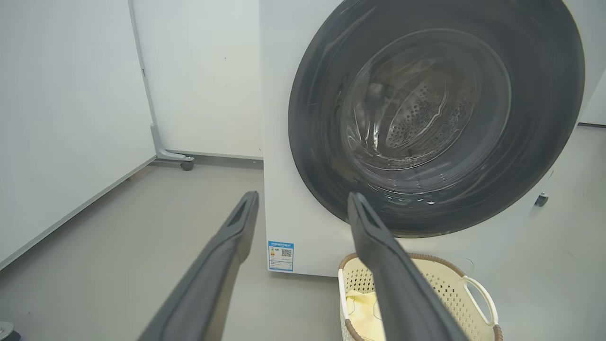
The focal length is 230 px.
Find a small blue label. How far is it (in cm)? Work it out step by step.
Pixel: (280, 250)
Edge pixels: (268, 255), (293, 256)
Size in the image = √((293 − 268)² + (256 − 255)²) = 25 px
Real size ≈ 6.3 cm
Distance = focal length × real size / size in the image = 230 × 6.3 / 25 = 58.0 cm
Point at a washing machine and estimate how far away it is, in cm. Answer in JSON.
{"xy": [428, 93], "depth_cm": 43.6}
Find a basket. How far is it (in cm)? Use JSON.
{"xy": [447, 278], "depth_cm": 52.4}
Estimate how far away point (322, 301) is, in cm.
57.5
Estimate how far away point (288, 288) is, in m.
0.605
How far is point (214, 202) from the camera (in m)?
0.919
